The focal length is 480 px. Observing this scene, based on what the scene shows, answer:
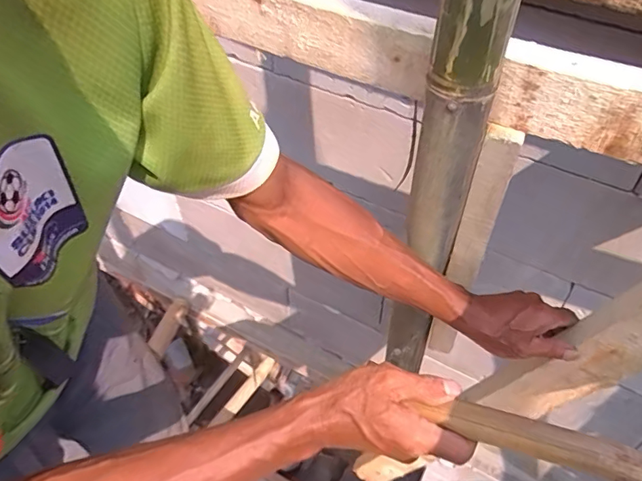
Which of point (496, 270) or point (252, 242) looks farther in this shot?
point (252, 242)

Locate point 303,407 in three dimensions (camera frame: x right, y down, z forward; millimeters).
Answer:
(-12, 130, 376)

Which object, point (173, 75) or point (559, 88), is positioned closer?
point (173, 75)

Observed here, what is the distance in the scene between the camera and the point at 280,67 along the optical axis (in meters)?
0.810

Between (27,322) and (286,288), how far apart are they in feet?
3.150

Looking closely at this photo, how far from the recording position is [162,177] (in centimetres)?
32.1

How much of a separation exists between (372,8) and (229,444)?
15.72 inches

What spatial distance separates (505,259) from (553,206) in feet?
0.467

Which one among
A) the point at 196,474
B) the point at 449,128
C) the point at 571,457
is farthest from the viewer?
the point at 449,128

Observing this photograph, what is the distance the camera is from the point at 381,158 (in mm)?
821

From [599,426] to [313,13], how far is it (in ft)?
3.220

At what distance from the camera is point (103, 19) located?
228mm

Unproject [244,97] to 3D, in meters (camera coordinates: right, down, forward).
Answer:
(-0.053, -0.102, 0.345)

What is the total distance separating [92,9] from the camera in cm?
22.1

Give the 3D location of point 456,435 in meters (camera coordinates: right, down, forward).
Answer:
(0.105, 0.150, 0.359)

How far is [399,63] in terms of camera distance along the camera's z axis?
440 millimetres

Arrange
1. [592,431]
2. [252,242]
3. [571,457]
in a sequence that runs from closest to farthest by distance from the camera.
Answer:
[571,457] < [592,431] < [252,242]

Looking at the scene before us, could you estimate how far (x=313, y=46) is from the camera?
481 mm

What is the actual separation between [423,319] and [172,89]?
470 millimetres

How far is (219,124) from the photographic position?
1.047 ft

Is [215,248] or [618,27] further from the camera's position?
[215,248]

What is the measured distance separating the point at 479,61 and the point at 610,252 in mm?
496

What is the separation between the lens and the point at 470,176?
44.0 centimetres
